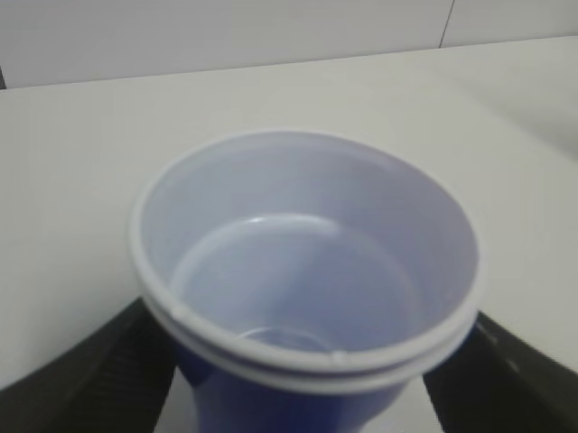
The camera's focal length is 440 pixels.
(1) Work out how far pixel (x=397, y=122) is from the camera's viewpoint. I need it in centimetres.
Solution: Maybe 32.4 centimetres.
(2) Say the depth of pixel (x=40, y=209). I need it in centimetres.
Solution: That's 20.9 centimetres.
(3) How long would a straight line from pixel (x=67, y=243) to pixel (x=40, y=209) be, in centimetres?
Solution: That's roughly 2.8 centimetres.
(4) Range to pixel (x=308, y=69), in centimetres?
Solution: Maybe 38.2 centimetres.
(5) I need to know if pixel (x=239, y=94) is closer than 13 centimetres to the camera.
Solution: no
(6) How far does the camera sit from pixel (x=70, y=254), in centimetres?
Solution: That's 19.0 centimetres.
